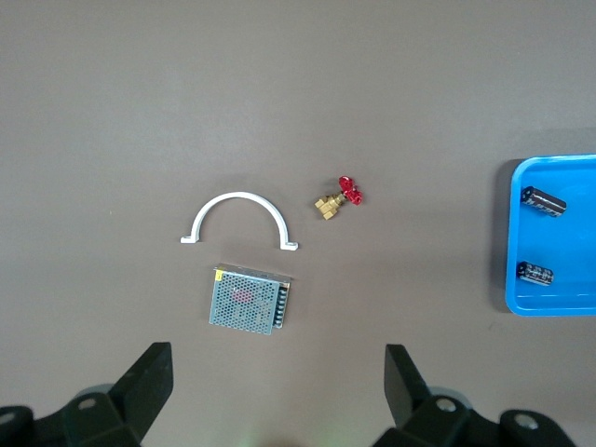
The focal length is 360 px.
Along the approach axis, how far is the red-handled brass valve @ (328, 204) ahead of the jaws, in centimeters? 43.4cm
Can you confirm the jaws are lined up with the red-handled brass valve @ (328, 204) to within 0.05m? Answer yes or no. no
